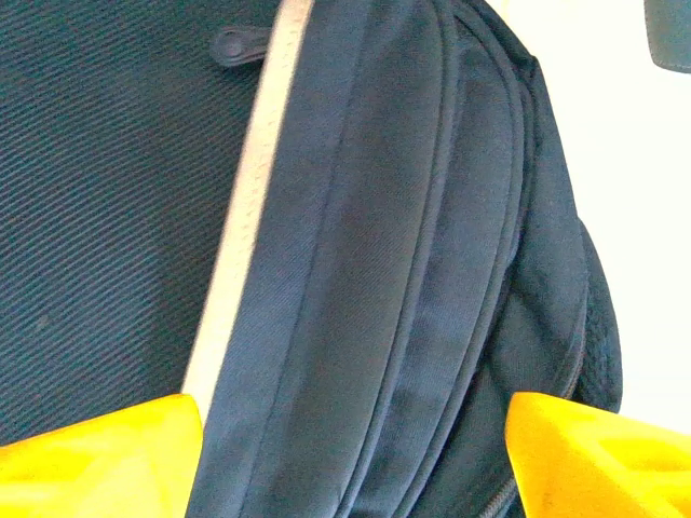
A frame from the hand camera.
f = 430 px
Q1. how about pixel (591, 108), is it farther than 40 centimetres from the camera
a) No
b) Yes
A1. a)

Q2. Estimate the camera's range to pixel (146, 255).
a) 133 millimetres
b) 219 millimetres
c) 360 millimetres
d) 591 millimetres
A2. a)

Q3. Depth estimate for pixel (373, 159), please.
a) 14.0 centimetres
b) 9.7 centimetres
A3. a)

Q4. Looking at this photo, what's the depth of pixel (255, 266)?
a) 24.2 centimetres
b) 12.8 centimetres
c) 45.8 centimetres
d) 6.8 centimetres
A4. b)

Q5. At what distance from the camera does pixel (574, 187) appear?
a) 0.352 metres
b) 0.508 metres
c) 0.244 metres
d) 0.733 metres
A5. c)

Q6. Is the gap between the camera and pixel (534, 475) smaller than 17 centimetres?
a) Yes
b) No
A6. a)

